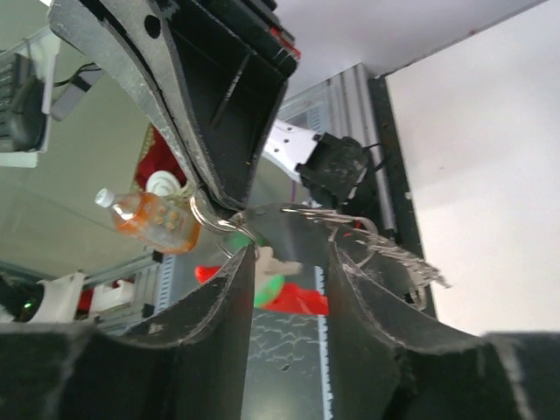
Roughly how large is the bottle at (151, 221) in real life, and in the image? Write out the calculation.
True size ≈ 16.2 cm
Opposite edges: (112, 217), (199, 227)
Size in the image = sqrt((199 - 112)^2 + (227 - 217)^2) = 88 px
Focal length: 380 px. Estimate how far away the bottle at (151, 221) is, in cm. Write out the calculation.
Distance from the camera = focal length * true size / size in the image = 380 * 16.2 / 88 = 70.0 cm
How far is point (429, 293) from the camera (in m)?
0.482
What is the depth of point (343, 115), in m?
0.708
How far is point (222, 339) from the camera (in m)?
0.079
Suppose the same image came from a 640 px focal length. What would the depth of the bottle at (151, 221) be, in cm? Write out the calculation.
Distance from the camera = focal length * true size / size in the image = 640 * 16.2 / 88 = 117.8 cm
